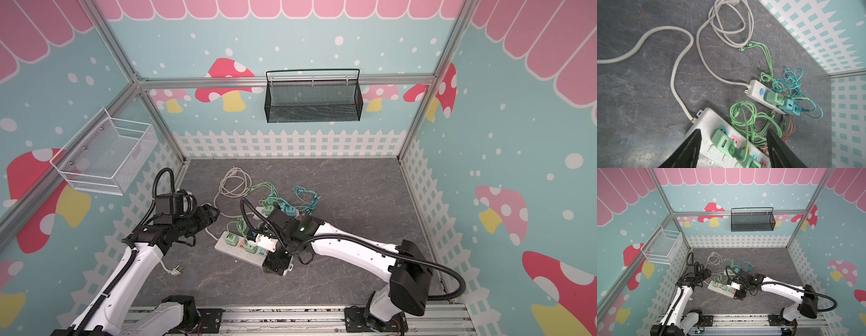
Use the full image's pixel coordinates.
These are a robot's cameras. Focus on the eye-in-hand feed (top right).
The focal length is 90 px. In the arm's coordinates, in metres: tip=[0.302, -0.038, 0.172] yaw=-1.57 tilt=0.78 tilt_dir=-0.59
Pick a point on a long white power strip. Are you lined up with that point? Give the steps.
Long white power strip: at (705, 125)
Spot straight below the gripper: (702, 114)
Error right in the picture ≈ 0.007 m
Error up in the picture ≈ -0.021 m
Picture right, in the arm's axes = (cos(yaw), sin(yaw)) = (cos(-1.57), sin(-1.57)) = (0.001, -1.000)
Picture up, in the arm's axes = (-sin(yaw), cos(yaw)) = (1.000, 0.001)
Move = error right · picture right + error up · picture up = 0.007 · (0.001, -1.000) + (-0.021) · (1.000, 0.001) = (-0.021, -0.007) m
Target = tip + move = (0.302, -0.038) + (-0.021, -0.007) = (0.281, -0.045) m
Length of the move = √((-0.021)² + (-0.007)²) = 0.022 m
Lined up (within 0.02 m)? 0.022 ≥ 0.02, so no
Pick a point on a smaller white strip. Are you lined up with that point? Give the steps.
Smaller white strip: at (756, 90)
Spot straight below the gripper: (702, 114)
Error right in the picture ≈ 0.157 m
Error up in the picture ≈ 0.056 m
Picture right, in the arm's axes = (cos(yaw), sin(yaw)) = (cos(-1.57), sin(-1.57)) = (0.001, -1.000)
Picture up, in the arm's axes = (-sin(yaw), cos(yaw)) = (1.000, 0.001)
Move = error right · picture right + error up · picture up = 0.157 · (0.001, -1.000) + 0.056 · (1.000, 0.001) = (0.056, -0.157) m
Target = tip + move = (0.302, -0.038) + (0.056, -0.157) = (0.358, -0.195) m
Length of the move = √(0.056² + (-0.157)²) = 0.167 m
Lined up (within 0.02 m)? 0.167 ≥ 0.02, so no
